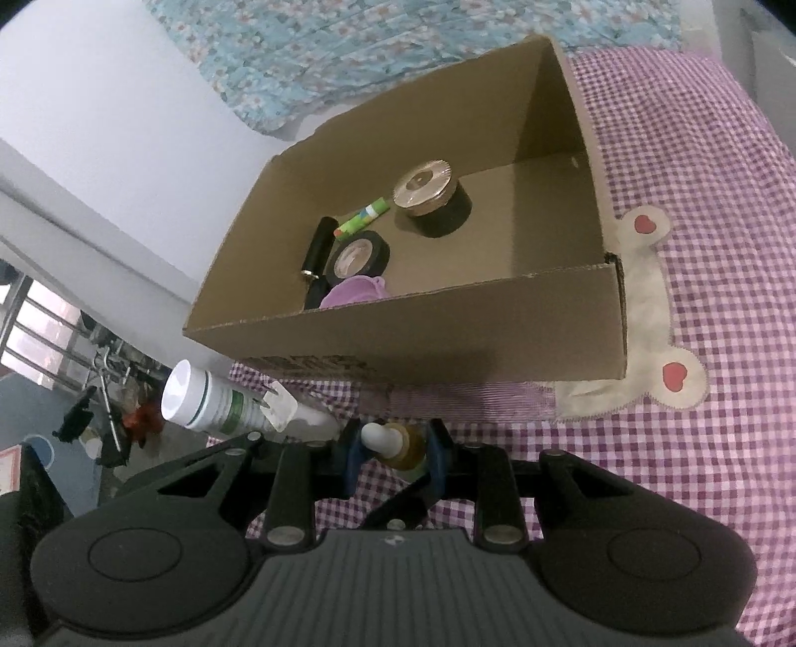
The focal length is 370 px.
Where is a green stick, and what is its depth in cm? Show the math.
Position in the image: (361, 218)
Endpoints: (335, 239), (386, 200)
Apparent size = sqrt((386 - 335)^2 + (239 - 200)^2) = 64 px
True size: about 6.7 cm
Distance = focal length * true size / apparent size = 370 * 6.7 / 64 = 38.7 cm
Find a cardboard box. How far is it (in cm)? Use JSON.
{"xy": [448, 329], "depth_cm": 15.9}
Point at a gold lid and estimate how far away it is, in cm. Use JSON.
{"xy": [431, 197], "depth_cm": 26.7}
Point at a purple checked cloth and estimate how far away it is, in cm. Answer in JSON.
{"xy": [697, 448], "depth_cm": 12.8}
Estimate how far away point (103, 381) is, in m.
1.039
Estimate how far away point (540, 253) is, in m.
0.239
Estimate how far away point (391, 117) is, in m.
0.277
